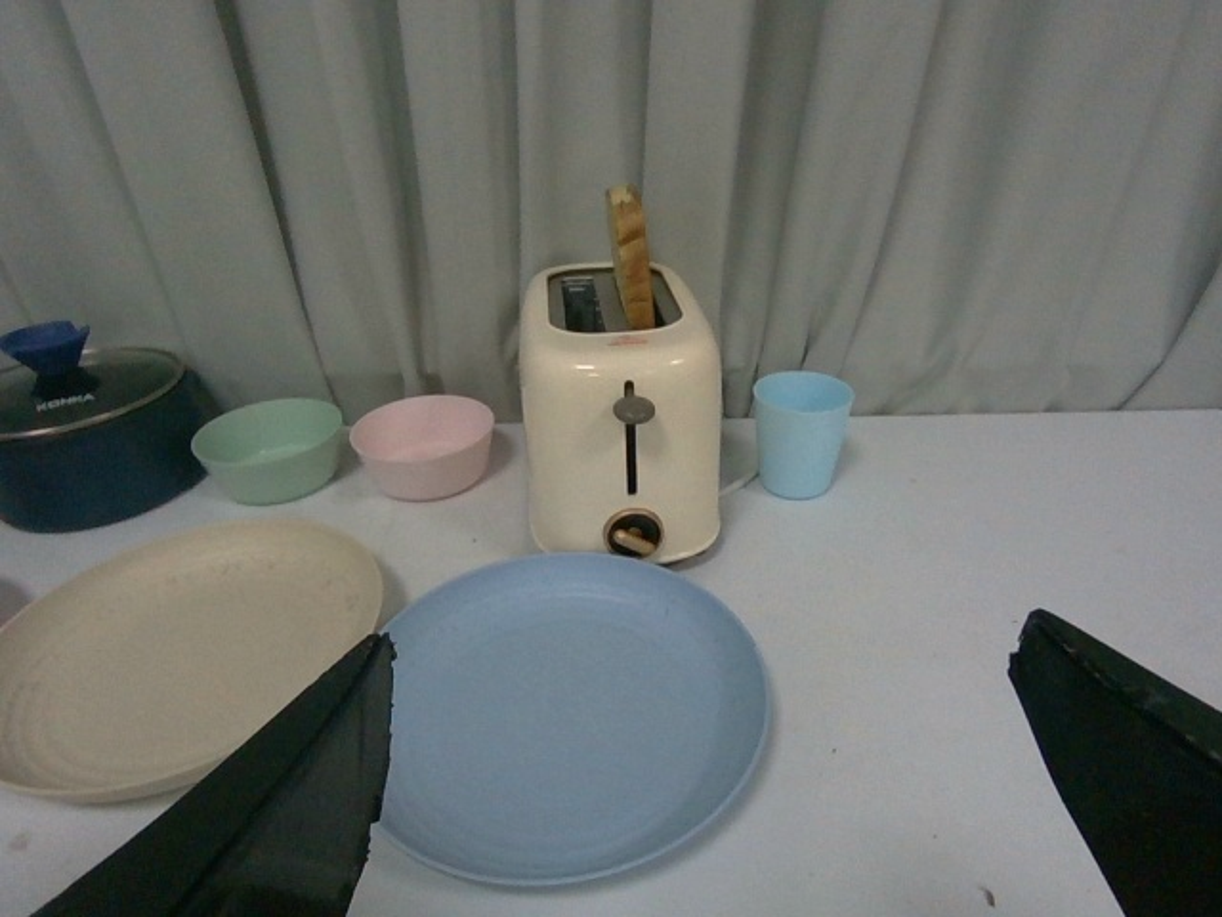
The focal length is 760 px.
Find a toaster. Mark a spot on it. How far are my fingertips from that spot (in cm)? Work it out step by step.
Where the fingertips would meet: pixel (671, 638), depth ~ 10.0 cm
Toaster: pixel (621, 402), depth ~ 44.5 cm
Forward = object depth - fingertip depth = 44.5 - 10.0 = 34.5 cm
Right of the fingertips ~ -0.2 cm
Down from the fingertips ~ -6.1 cm
Distance = sqrt(forward**2 + right**2 + down**2) = sqrt(34.5**2 + (-0.2)**2 + (-6.1)**2) = 35.0 cm
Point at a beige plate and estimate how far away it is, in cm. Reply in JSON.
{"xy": [142, 669], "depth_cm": 45.3}
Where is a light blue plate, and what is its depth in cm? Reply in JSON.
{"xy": [579, 721], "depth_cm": 41.0}
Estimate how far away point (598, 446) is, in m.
0.47
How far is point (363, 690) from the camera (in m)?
0.09
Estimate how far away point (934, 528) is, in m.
0.57
